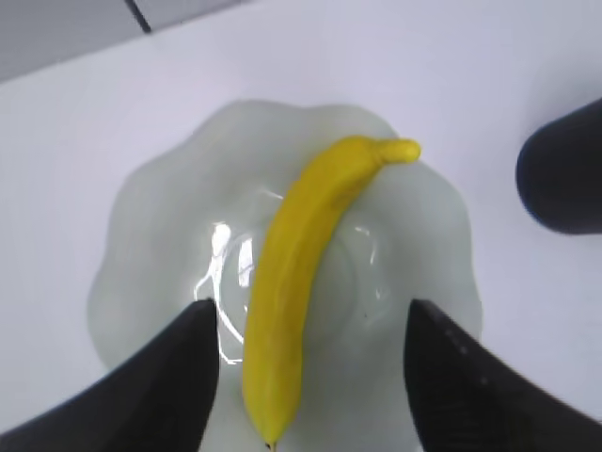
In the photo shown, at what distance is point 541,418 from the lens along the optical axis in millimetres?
69

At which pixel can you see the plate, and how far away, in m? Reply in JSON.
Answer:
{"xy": [159, 236], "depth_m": 0.282}

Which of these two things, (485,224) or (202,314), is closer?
(202,314)

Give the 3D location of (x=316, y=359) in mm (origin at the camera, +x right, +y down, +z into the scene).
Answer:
(10, 103, 317)

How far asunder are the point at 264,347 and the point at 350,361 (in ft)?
0.23

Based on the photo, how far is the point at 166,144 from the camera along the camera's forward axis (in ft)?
1.07

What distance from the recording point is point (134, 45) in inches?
12.67

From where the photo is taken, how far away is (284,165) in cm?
28.3

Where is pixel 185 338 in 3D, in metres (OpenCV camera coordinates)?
(-0.024, 0.027, 0.095)

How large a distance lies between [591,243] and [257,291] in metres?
0.24

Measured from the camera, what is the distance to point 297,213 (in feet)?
0.94

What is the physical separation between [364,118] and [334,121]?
0.072 ft

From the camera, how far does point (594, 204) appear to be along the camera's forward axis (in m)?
0.25

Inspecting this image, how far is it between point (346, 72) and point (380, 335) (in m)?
0.19

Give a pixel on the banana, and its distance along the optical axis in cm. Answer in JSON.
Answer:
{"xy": [296, 282], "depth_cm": 28.5}

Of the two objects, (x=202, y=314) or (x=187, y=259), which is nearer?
(x=202, y=314)

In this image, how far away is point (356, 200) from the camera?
30.5 cm

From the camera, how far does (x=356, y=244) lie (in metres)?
0.32

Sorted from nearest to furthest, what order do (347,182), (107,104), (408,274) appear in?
(347,182)
(408,274)
(107,104)
